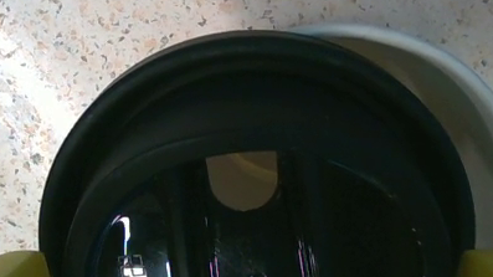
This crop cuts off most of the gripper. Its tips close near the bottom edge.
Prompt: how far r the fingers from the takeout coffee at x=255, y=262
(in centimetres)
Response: 0.2 cm.

